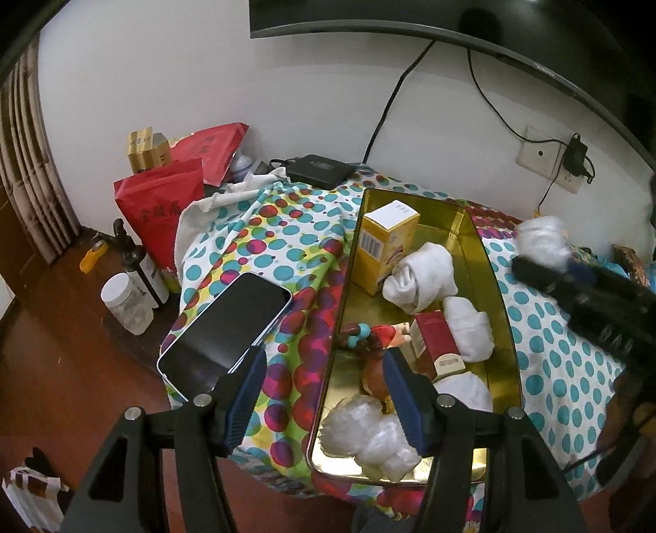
From the camera's viewpoint, is the black box @ (320, 170) closer in than the yellow box @ (383, 246)?
nope
Need the farther of the dark bottle @ (140, 266) and the small doll @ (373, 348) from the camera.
the dark bottle
Work out whether the red box @ (437, 348) or the phone @ (228, 328) is the more distant one.
the phone
Is it the case that pixel (283, 124) is closer to the camera than pixel (238, 330)?
nope
